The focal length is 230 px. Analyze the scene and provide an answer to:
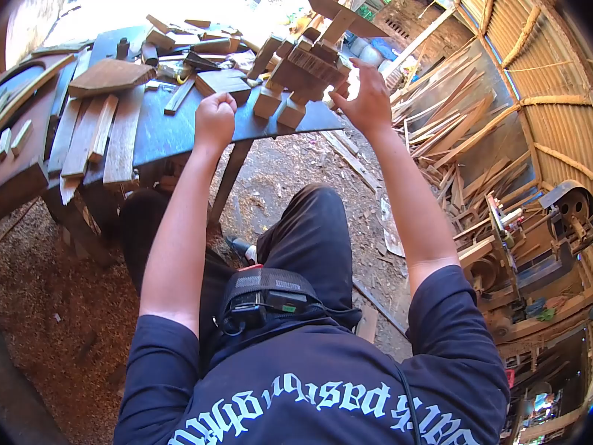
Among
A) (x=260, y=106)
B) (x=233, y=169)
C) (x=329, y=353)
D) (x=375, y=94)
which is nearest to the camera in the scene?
(x=329, y=353)

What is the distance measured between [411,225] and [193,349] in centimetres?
36.0

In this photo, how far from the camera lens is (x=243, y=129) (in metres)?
0.42

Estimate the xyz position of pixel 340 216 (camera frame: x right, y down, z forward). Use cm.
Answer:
(11.5, -1.6, 59.1)

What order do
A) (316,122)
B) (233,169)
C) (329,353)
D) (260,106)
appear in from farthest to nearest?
(233,169)
(316,122)
(260,106)
(329,353)

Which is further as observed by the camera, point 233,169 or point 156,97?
point 233,169

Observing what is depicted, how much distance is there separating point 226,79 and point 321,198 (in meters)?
0.39

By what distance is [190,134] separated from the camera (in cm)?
35.4

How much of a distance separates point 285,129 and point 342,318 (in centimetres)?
44.1

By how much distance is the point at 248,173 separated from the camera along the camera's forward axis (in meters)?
1.33

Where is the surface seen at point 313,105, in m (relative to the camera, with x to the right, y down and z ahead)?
(0.049, -0.334, 0.591)

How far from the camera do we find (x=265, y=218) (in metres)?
1.26

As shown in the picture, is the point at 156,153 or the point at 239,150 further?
the point at 239,150

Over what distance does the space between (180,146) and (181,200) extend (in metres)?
0.12

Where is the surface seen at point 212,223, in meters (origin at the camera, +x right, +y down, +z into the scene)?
(-0.375, 0.001, 0.968)

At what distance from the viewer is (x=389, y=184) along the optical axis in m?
0.35

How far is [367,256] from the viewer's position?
1594 millimetres

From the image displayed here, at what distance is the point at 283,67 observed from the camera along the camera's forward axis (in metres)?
0.36

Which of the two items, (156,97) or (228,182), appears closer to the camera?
(156,97)

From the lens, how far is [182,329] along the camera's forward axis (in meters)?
0.24

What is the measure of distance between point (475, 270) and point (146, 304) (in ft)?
7.54

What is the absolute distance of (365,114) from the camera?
13.64 inches

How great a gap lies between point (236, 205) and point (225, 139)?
868mm
